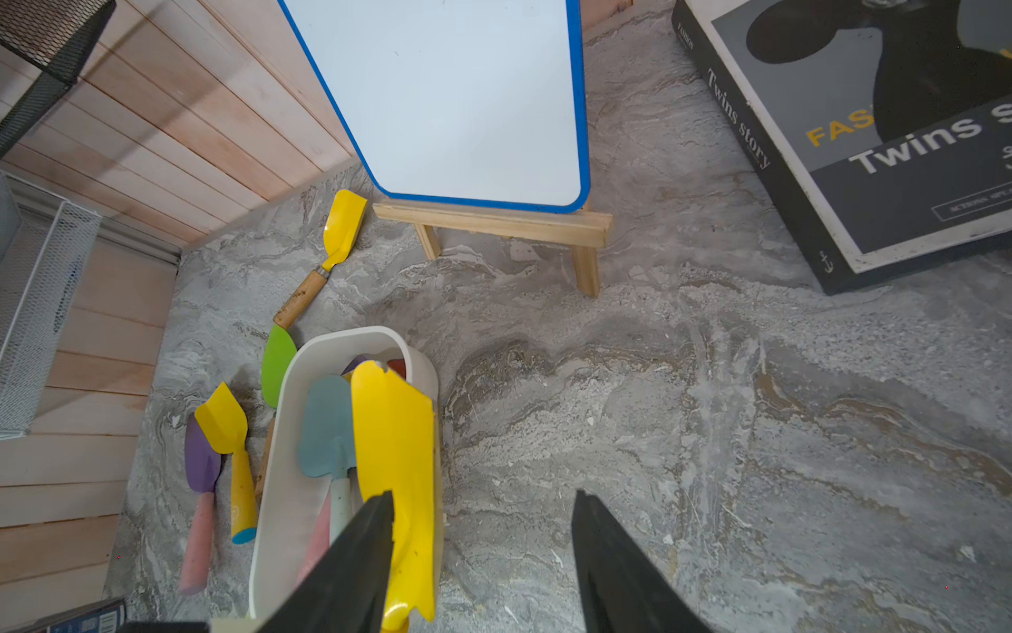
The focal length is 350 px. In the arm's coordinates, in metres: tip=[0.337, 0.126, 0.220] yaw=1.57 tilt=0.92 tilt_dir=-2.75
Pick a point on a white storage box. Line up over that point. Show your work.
White storage box: at (329, 342)
Going straight down, the gripper lands at: (610, 478)
Error right in the picture ≈ -0.247 m
Error up in the picture ≈ 0.114 m
Picture right, in the arm's axes = (cos(yaw), sin(yaw)) = (cos(1.57), sin(1.57)) = (0.001, 1.000)
Picture up, in the arm's axes = (-sin(yaw), cos(yaw)) = (-1.000, 0.001)
Move = error right * picture right + error up * picture up = -0.247 * (0.001, 1.000) + 0.114 * (-1.000, 0.001) = (-0.114, -0.247) m
Goal = tip + move = (0.337, 0.126) + (-0.114, -0.247) = (0.223, -0.121) m
Length of the move = sqrt((-0.114)^2 + (-0.247)^2) = 0.272 m
Lined up already (within 0.02 m)? 0.272 >= 0.02, so no
